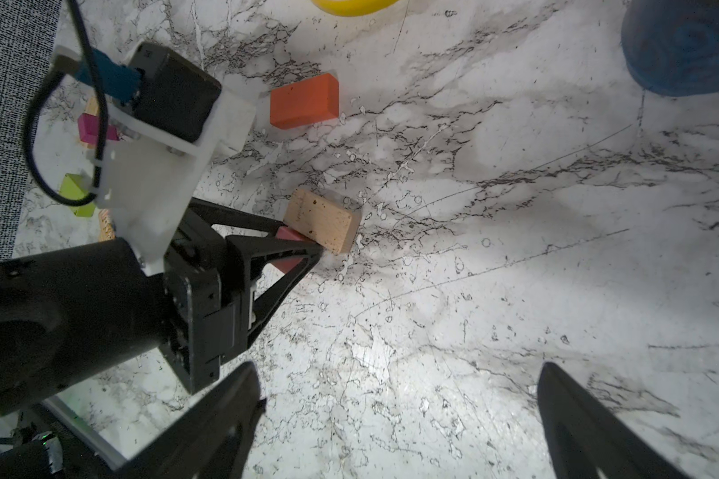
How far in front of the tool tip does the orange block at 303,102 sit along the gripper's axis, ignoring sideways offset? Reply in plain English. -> Approximately 19.0 cm.
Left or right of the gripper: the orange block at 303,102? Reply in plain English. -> Looks like left.
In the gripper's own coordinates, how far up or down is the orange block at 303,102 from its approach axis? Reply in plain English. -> It's 5.1 cm up.
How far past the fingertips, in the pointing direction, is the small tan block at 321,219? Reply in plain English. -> Still 13.6 cm.
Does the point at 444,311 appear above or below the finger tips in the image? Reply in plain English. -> The point at 444,311 appears above the finger tips in the image.
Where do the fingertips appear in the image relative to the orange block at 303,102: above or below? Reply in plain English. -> In the image, the fingertips are below the orange block at 303,102.
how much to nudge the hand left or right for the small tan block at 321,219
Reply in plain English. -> That's 5.6 cm left.
